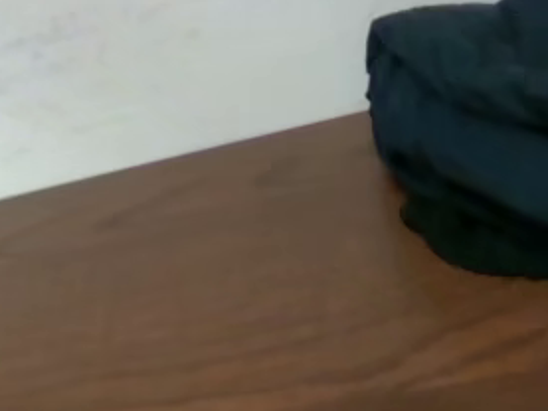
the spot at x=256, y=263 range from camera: 0.43 m
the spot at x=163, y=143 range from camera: 0.61 m
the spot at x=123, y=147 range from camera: 0.61 m
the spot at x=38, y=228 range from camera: 0.55 m
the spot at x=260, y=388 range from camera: 0.33 m
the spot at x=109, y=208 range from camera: 0.55 m
